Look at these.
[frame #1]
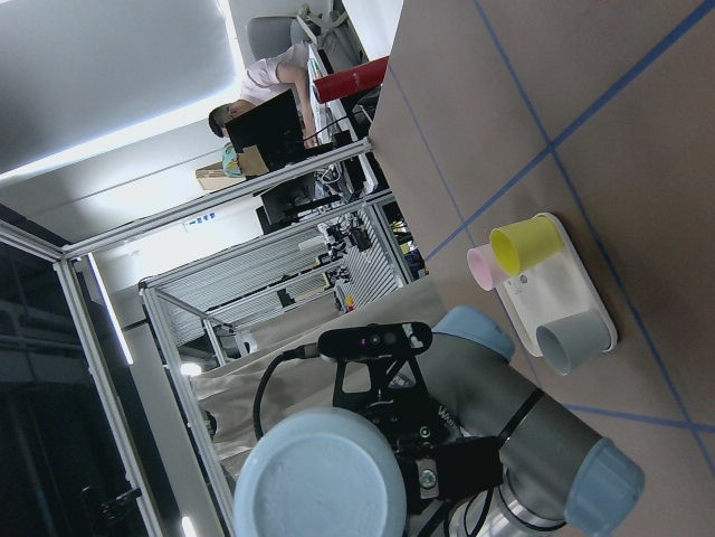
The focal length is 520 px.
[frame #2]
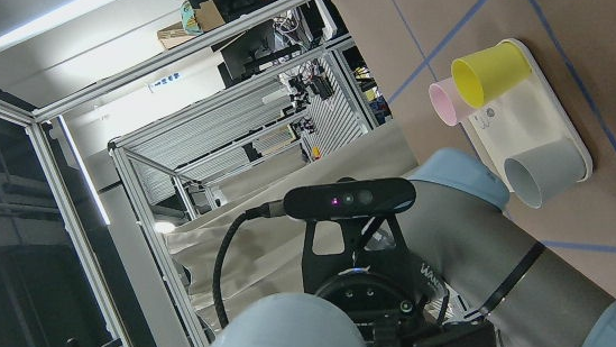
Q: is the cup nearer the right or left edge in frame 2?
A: right
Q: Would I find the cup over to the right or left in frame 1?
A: right
